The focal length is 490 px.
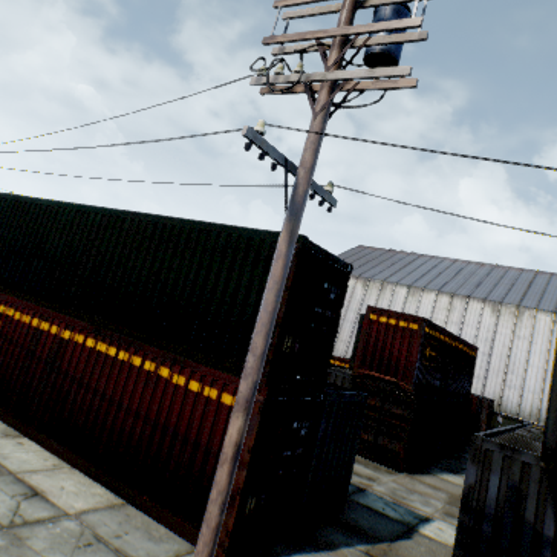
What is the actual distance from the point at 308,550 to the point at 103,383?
5706mm

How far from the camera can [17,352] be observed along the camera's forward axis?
1381cm

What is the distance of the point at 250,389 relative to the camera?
5.73m

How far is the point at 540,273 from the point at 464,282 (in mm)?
10048

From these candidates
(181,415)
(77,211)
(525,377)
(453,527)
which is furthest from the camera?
(525,377)

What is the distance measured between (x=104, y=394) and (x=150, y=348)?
1.64m

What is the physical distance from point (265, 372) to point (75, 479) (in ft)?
16.2

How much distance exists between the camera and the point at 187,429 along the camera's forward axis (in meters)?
10.4

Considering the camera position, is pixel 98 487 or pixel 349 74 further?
pixel 98 487

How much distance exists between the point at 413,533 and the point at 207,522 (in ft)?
32.3

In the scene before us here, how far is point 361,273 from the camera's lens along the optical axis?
5404cm

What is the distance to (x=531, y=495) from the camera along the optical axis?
10.5 m

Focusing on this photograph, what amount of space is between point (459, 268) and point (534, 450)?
46090mm

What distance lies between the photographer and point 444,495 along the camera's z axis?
727 inches

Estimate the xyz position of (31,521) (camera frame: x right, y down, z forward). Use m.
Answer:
(-4.15, 3.99, 8.94)

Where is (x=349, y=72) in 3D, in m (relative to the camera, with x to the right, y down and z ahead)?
(0.90, -2.60, 5.84)

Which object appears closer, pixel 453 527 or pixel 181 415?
pixel 181 415

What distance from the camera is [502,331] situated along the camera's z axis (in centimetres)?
4446

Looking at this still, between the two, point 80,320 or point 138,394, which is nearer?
point 138,394

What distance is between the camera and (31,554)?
26.2 feet

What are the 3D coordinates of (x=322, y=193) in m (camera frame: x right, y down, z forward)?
(0.61, -1.21, 6.67)

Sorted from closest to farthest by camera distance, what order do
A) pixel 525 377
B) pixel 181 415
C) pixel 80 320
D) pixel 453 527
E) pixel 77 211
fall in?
pixel 181 415, pixel 80 320, pixel 77 211, pixel 453 527, pixel 525 377

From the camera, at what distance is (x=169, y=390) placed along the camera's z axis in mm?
10813
